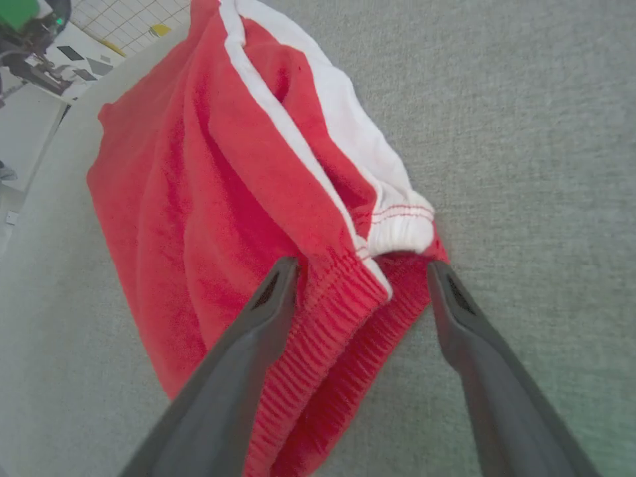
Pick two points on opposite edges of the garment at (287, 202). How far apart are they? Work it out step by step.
Real size ~ 15.3 cm
Opposite edges: (143, 342), (371, 122)
Size in the image = sqrt((371 - 143)**2 + (342 - 122)**2) = 317 px
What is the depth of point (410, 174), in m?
0.130
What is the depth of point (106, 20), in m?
0.933
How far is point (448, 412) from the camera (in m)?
0.102
